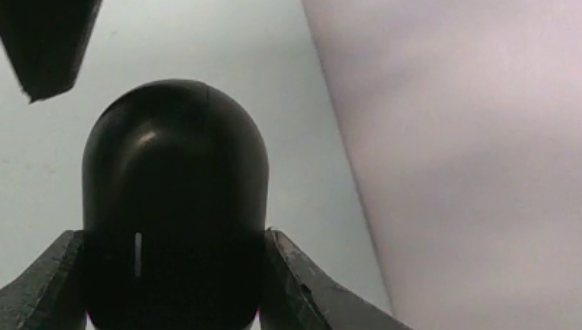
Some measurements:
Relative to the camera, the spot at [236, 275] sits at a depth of 13.1 centimetres.
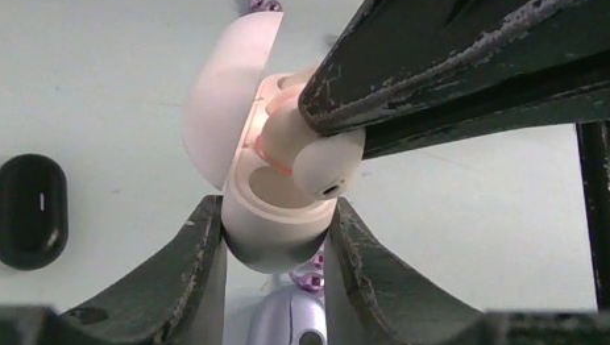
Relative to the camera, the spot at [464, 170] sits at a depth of 43.3 centimetres.
